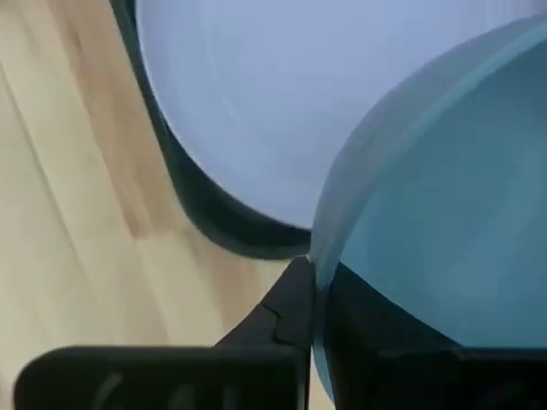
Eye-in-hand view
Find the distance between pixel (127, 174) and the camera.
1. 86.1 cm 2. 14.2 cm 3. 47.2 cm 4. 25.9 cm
4
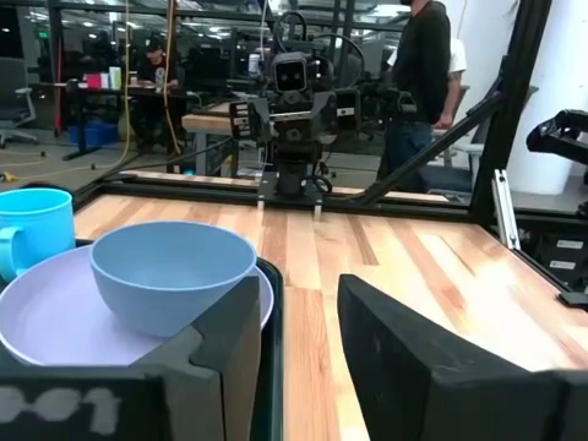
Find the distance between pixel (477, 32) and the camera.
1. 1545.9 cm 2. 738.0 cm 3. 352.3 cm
3
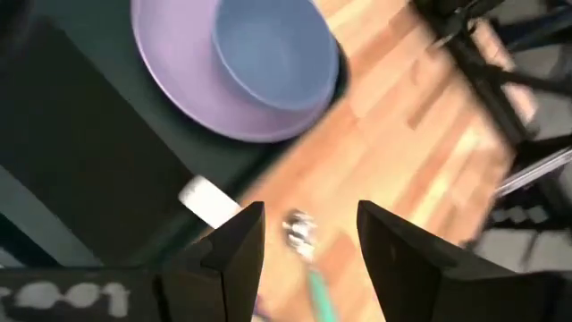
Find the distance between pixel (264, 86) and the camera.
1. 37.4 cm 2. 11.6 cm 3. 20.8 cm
1
